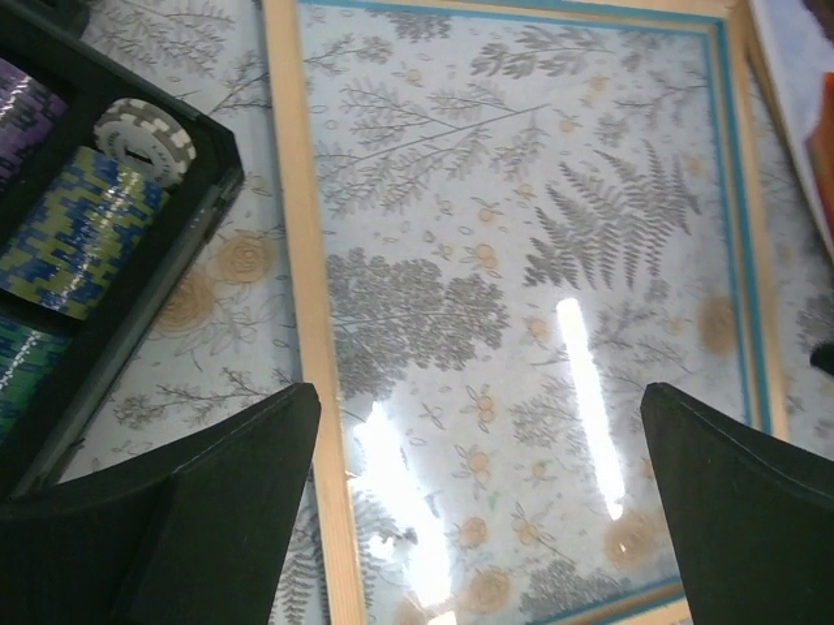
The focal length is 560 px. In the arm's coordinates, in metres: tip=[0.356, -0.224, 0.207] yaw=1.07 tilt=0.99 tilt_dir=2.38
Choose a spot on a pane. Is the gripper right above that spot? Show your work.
Pane: pixel (521, 137)
Going straight down, the gripper lands at: (369, 371)
Offset right in the picture ≈ 0.096 m
Offset up in the picture ≈ 0.153 m
Picture right, in the arm's axes = (cos(yaw), sin(yaw)) = (cos(1.07), sin(1.07)) = (0.480, 0.877)
Picture up, in the arm's axes = (-sin(yaw), cos(yaw)) = (-0.877, 0.480)
Move = offset right · picture right + offset up · picture up = 0.096 · (0.480, 0.877) + 0.153 · (-0.877, 0.480) = (-0.088, 0.158) m
Goal = tip + move = (0.356, -0.224) + (-0.088, 0.158) = (0.268, -0.066) m
Distance to move = √((-0.088)² + 0.158²) = 0.181 m
Lined up (within 0.02 m)? 0.181 ≥ 0.02, so no
